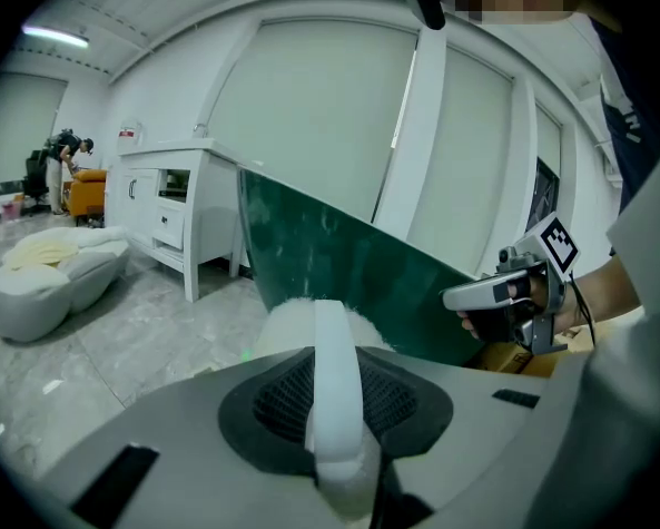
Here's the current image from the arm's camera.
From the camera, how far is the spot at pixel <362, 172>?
Maybe 1019 mm.
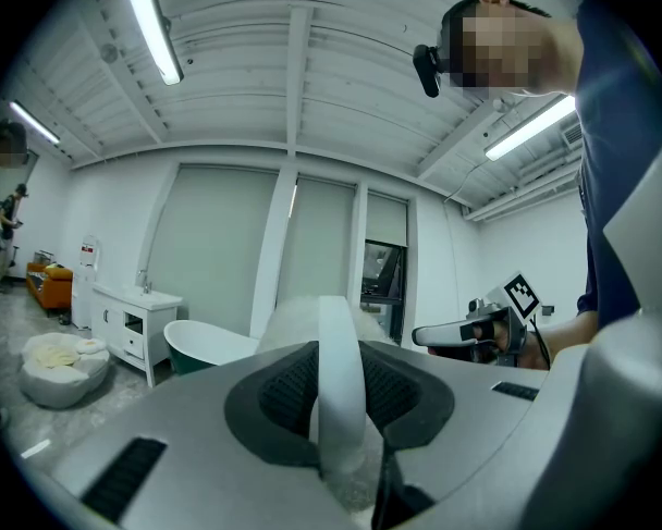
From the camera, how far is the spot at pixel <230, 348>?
Maybe 1316 mm.
